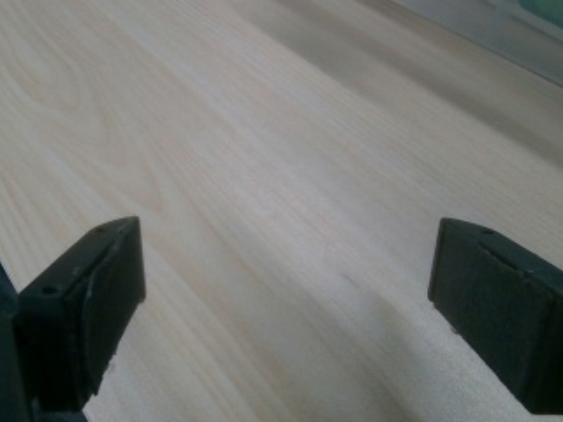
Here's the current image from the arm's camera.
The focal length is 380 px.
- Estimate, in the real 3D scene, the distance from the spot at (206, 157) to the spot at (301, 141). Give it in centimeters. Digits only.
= 4.0
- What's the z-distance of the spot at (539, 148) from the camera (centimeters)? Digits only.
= 15.4
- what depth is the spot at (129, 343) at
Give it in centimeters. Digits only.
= 12.7
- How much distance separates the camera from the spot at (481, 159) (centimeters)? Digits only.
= 15.3
